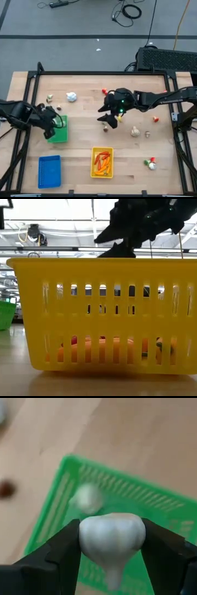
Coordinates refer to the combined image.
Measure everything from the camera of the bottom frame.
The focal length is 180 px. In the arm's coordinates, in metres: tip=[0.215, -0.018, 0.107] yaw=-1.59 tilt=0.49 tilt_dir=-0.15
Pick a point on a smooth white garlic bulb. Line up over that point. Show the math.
Smooth white garlic bulb: at (111, 536)
Going straight down, the gripper lands at: (108, 529)
Offset right in the image ≈ -0.002 m
Offset up in the image ≈ -0.003 m
Image right, in the arm's axes = (cos(yaw), sin(yaw)) = (cos(-1.59), sin(-1.59)) = (-0.019, -1.000)
Image up, in the arm's axes = (-sin(yaw), cos(yaw)) = (1.000, -0.019)
Move = offset right × image right + offset up × image up = -0.002 × (-0.019, -1.000) + (-0.003) × (1.000, -0.019) = (-0.003, 0.002) m
New position = tip + move = (0.215, -0.018) + (-0.003, 0.002) = (0.212, -0.016) m
Distance to move = √((-0.003)² + 0.002²) = 0.004 m
Already lined up (within 0.02 m)? 0.004 < 0.02, so yes
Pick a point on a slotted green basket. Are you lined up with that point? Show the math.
Slotted green basket: at (156, 515)
Going straight down, the gripper lands at: (108, 529)
Offset right in the image ≈ 0.080 m
Offset up in the image ≈ 0.013 m
Image right, in the arm's axes = (cos(yaw), sin(yaw)) = (cos(-1.59), sin(-1.59)) = (-0.019, -1.000)
Image up, in the arm's axes = (-sin(yaw), cos(yaw)) = (1.000, -0.019)
Move = offset right × image right + offset up × image up = 0.080 × (-0.019, -1.000) + 0.013 × (1.000, -0.019) = (0.011, -0.080) m
New position = tip + move = (0.215, -0.018) + (0.011, -0.080) = (0.226, -0.098) m
Distance to move = √(0.011² + (-0.080)²) = 0.081 m
Lined up (within 0.02 m)? 0.081 ≥ 0.02, so no
